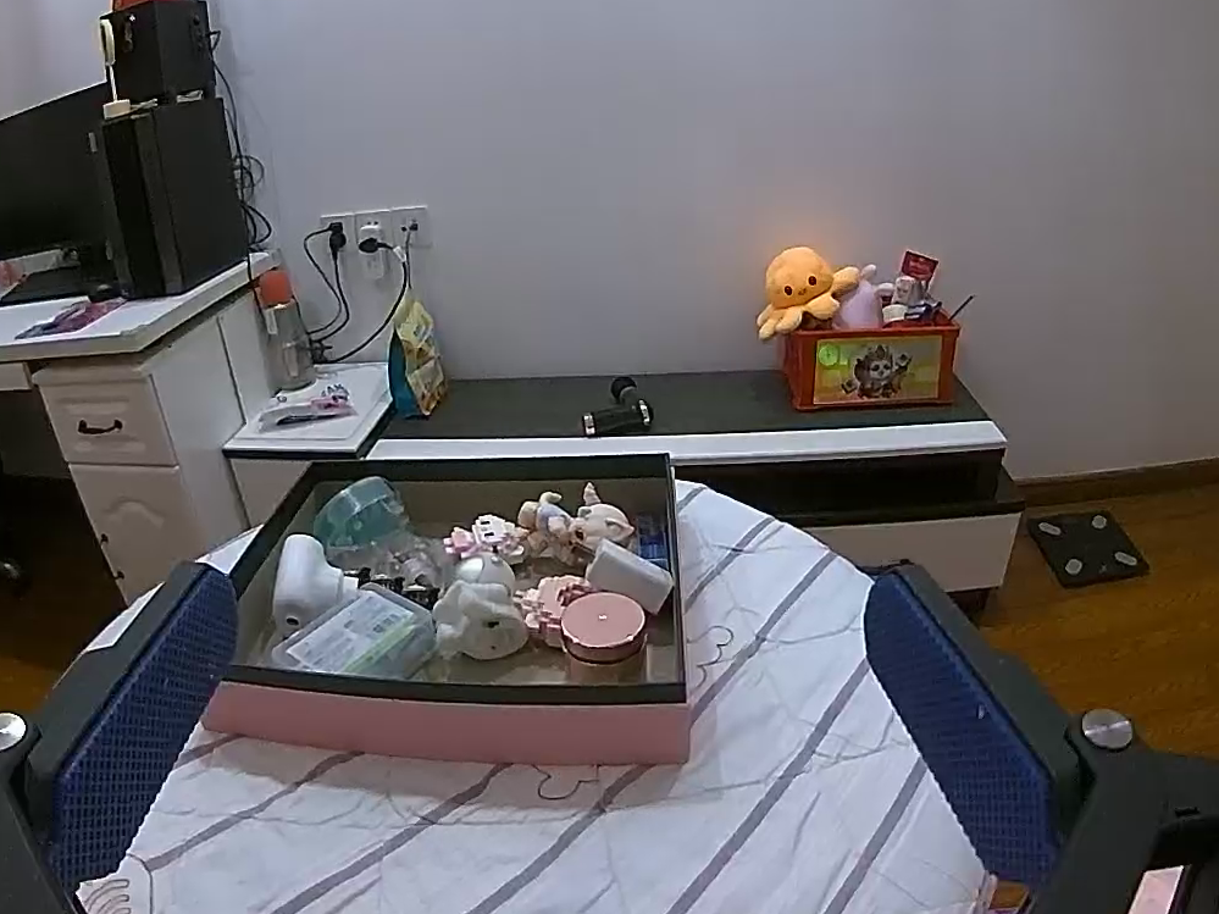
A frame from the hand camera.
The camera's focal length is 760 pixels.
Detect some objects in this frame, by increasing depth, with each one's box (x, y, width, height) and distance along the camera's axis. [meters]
1. pink box: [203, 454, 489, 312]; 0.337 m
2. pink round container: [561, 592, 87, 72]; 0.376 m
3. clear plastic container: [271, 586, 165, 94]; 0.412 m
4. white plush toy: [432, 578, 96, 82]; 0.414 m
5. white plush toy: [272, 533, 86, 103]; 0.442 m
6. red storage box: [782, 318, 178, 91]; 1.309 m
7. black computer tower: [93, 95, 157, 203]; 1.328 m
8. orange octopus plush: [758, 246, 102, 94]; 1.335 m
9. black bathroom scale: [1026, 511, 123, 77]; 1.373 m

